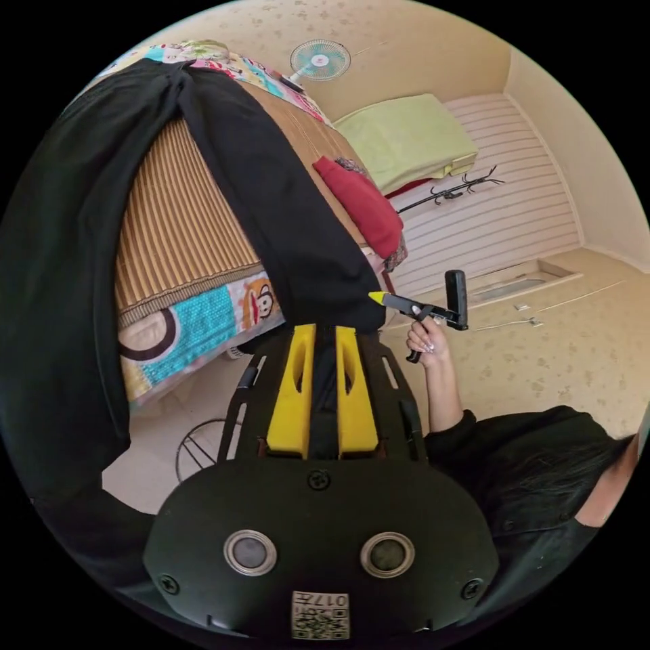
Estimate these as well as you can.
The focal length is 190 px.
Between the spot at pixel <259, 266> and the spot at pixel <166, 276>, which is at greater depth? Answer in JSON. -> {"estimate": "spot at pixel <259, 266>"}
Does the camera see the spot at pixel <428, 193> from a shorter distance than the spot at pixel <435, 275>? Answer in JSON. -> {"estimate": true}
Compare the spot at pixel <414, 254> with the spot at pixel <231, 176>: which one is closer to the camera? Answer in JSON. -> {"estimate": "spot at pixel <231, 176>"}
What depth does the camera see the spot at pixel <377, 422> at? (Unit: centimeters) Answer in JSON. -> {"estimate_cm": 6.9}
